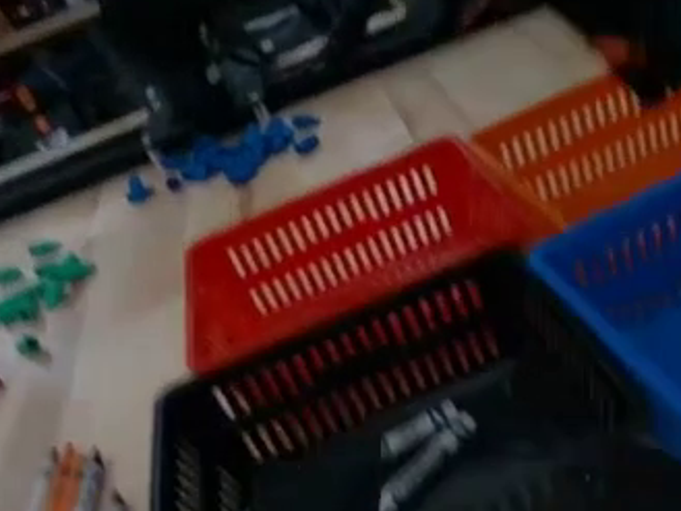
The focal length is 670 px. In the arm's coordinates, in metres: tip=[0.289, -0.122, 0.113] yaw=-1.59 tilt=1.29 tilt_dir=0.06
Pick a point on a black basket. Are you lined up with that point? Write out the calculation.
Black basket: pixel (475, 340)
Going straight down, the gripper lands: below the image
Error right in the image ≈ -0.018 m
Error up in the image ≈ 0.156 m
Image right, in the arm's axes = (cos(yaw), sin(yaw)) = (cos(-1.59), sin(-1.59)) = (-0.019, -1.000)
Image up, in the arm's axes = (-sin(yaw), cos(yaw)) = (1.000, -0.019)
Move = error right · image right + error up · image up = -0.018 · (-0.019, -1.000) + 0.156 · (1.000, -0.019) = (0.156, 0.015) m
Goal = tip + move = (0.289, -0.122) + (0.156, 0.015) = (0.445, -0.107) m
Length of the move = √(0.156² + 0.015²) = 0.157 m
Lined up (within 0.02 m)? 0.157 ≥ 0.02, so no
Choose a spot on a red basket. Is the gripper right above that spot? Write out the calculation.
Red basket: pixel (354, 241)
Going straight down, the gripper lands: below the image
Error right in the image ≈ -0.078 m
Error up in the image ≈ 0.253 m
Image right, in the arm's axes = (cos(yaw), sin(yaw)) = (cos(-1.59), sin(-1.59)) = (-0.019, -1.000)
Image up, in the arm's axes = (-sin(yaw), cos(yaw)) = (1.000, -0.019)
Move = error right · image right + error up · image up = -0.078 · (-0.019, -1.000) + 0.253 · (1.000, -0.019) = (0.254, 0.073) m
Goal = tip + move = (0.289, -0.122) + (0.254, 0.073) = (0.543, -0.049) m
Length of the move = √(0.254² + 0.073²) = 0.264 m
Lined up (within 0.02 m)? 0.264 ≥ 0.02, so no
